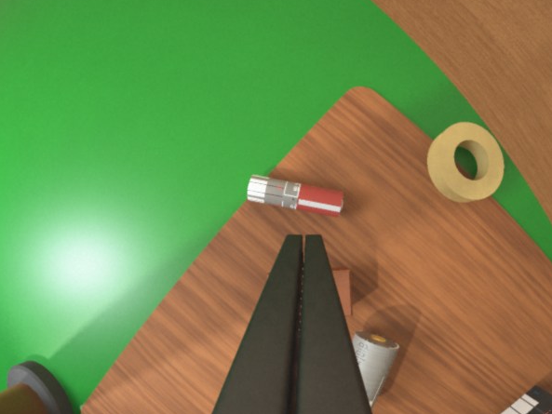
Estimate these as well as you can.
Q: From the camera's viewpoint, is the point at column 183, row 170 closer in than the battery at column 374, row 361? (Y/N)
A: N
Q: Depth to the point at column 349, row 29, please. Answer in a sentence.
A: The depth at the point at column 349, row 29 is 24.6cm.
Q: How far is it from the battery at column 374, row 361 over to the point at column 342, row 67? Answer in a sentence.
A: The estimated distance from the point at column 342, row 67 to the battery at column 374, row 361 is 22.6cm.
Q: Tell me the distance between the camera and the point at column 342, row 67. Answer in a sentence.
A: Looking through the camera, the point at column 342, row 67 is about 24.2cm away.
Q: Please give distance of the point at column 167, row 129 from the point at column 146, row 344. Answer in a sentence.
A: The vector from the point at column 167, row 129 to the point at column 146, row 344 has a length of 17.7cm.
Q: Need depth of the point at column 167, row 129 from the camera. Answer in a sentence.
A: Seen from the camera, the point at column 167, row 129 lies at a depth of 25.0cm.
